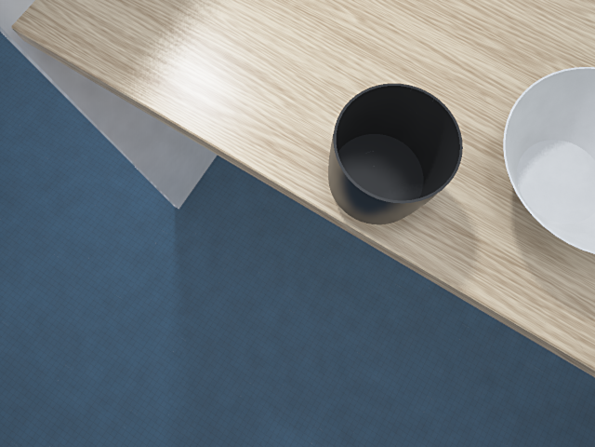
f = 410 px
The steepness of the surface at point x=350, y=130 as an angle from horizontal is 87 deg.
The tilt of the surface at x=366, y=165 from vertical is 90 deg.
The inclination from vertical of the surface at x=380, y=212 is 2 deg.
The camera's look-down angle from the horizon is 76 deg.
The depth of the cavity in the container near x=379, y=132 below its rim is 104 mm.
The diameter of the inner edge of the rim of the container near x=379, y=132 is 126 mm.
